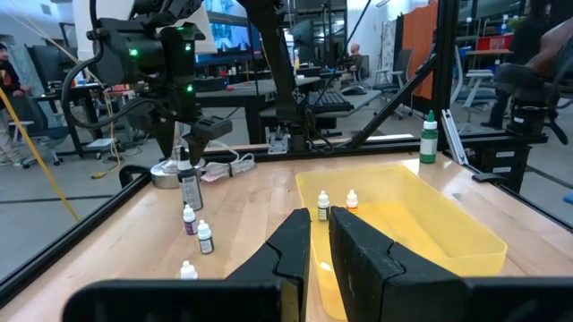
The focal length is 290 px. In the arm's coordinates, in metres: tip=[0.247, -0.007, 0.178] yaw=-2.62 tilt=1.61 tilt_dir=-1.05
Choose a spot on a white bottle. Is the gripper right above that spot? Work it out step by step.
White bottle: pixel (206, 237)
Where the gripper would land: below the image
Error right in the image ~ -0.139 m
Error up in the image ~ 0.252 m
Image right, in the arm's axes = (cos(yaw), sin(yaw)) = (cos(-2.62), sin(-2.62)) = (-0.867, -0.498)
Image up, in the arm's axes = (-sin(yaw), cos(yaw)) = (0.498, -0.867)
Move = error right * image right + error up * image up = -0.139 * (-0.867, -0.498) + 0.252 * (0.498, -0.867) = (0.246, -0.149) m
New position = tip + move = (0.247, -0.007) + (0.246, -0.149) = (0.493, -0.156) m
Length of the move = sqrt(0.246**2 + (-0.149)**2) = 0.288 m
Lined up (within 0.02 m)? 0.288 >= 0.02, so no
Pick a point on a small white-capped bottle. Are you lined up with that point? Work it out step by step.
Small white-capped bottle: pixel (323, 198)
Where the gripper would land: below the image
Error right in the image ~ 0.032 m
Error up in the image ~ 0.330 m
Image right, in the arm's axes = (cos(yaw), sin(yaw)) = (cos(-2.62), sin(-2.62)) = (-0.867, -0.498)
Image up, in the arm's axes = (-sin(yaw), cos(yaw)) = (0.498, -0.867)
Move = error right * image right + error up * image up = 0.032 * (-0.867, -0.498) + 0.330 * (0.498, -0.867) = (0.137, -0.302) m
New position = tip + move = (0.247, -0.007) + (0.137, -0.302) = (0.384, -0.309) m
Length of the move = sqrt(0.137**2 + (-0.302)**2) = 0.332 m
Lined up (within 0.02 m)? 0.332 >= 0.02, so no
